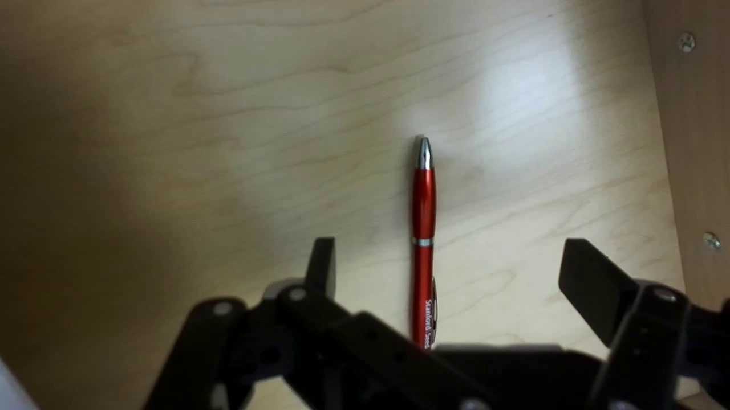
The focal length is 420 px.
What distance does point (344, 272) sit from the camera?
23.9 cm

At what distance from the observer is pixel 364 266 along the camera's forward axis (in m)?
0.238

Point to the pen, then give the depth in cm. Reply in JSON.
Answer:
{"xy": [424, 208], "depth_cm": 22.0}

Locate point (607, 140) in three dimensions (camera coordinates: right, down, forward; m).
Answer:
(0.127, -0.035, 0.223)

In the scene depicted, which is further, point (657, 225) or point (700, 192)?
point (657, 225)

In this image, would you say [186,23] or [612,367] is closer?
[612,367]

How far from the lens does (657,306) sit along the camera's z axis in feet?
0.358

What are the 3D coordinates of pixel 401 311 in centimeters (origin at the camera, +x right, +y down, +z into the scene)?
(2.0, 6.2, 24.8)

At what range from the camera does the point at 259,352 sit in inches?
4.42

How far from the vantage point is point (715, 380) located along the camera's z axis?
11.3 centimetres

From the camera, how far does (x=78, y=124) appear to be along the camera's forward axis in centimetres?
20.8

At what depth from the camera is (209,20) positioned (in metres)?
0.196

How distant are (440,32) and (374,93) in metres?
0.043

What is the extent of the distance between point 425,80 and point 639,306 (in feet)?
0.464

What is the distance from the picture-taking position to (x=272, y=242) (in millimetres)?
231

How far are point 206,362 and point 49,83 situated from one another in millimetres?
188

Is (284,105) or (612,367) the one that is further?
(284,105)

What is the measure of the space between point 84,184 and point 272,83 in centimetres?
11.2
